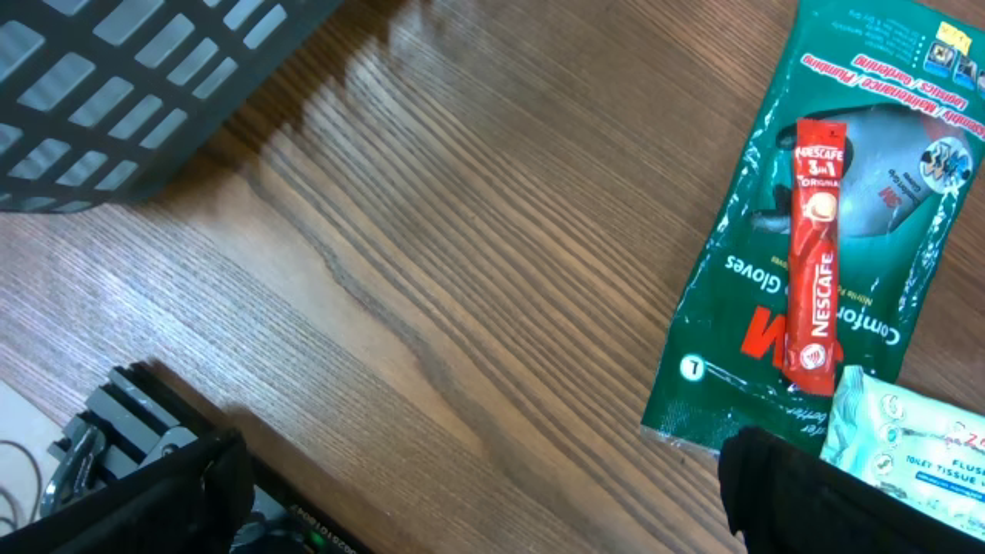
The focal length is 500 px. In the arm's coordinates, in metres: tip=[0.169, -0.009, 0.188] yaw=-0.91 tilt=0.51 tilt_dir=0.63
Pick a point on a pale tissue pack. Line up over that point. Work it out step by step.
Pale tissue pack: pixel (904, 440)
Spot straight below the gripper: (486, 352)
Error right in the image ≈ 0.224 m
Error up in the image ≈ -0.042 m
Image right, in the arm's axes = (cos(yaw), sin(yaw)) = (cos(-0.91), sin(-0.91)) = (0.614, -0.790)
Image up, in the arm's axes = (-sin(yaw), cos(yaw)) = (0.790, 0.614)
Move = error right × image right + error up × image up = 0.224 × (0.614, -0.790) + (-0.042) × (0.790, 0.614) = (0.104, -0.203) m
Target = tip + move = (0.169, -0.009) + (0.104, -0.203) = (0.273, -0.212) m
Distance to move = √(0.104² + (-0.203)²) = 0.228 m
Lined up to begin with (within 0.02 m)? 0.228 ≥ 0.02, so no
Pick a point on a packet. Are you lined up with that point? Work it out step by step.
Packet: pixel (878, 71)
Spot straight below the gripper: (486, 352)
Error right in the image ≈ 0.224 m
Error up in the image ≈ 0.165 m
Image right, in the arm's axes = (cos(yaw), sin(yaw)) = (cos(-0.91), sin(-0.91)) = (0.614, -0.790)
Image up, in the arm's axes = (-sin(yaw), cos(yaw)) = (0.790, 0.614)
Move = error right × image right + error up × image up = 0.224 × (0.614, -0.790) + 0.165 × (0.790, 0.614) = (0.268, -0.076) m
Target = tip + move = (0.169, -0.009) + (0.268, -0.076) = (0.437, -0.085) m
Distance to move = √(0.268² + (-0.076)²) = 0.279 m
Lined up (within 0.02 m)? 0.279 ≥ 0.02, so no
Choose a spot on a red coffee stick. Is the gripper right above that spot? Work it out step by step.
Red coffee stick: pixel (819, 154)
Spot straight below the gripper: (486, 352)
Error right in the image ≈ 0.187 m
Error up in the image ≈ 0.115 m
Image right, in the arm's axes = (cos(yaw), sin(yaw)) = (cos(-0.91), sin(-0.91)) = (0.614, -0.790)
Image up, in the arm's axes = (-sin(yaw), cos(yaw)) = (0.790, 0.614)
Move = error right × image right + error up × image up = 0.187 × (0.614, -0.790) + 0.115 × (0.790, 0.614) = (0.206, -0.077) m
Target = tip + move = (0.169, -0.009) + (0.206, -0.077) = (0.375, -0.086) m
Distance to move = √(0.206² + (-0.077)²) = 0.220 m
Lined up (within 0.02 m)? 0.220 ≥ 0.02, so no
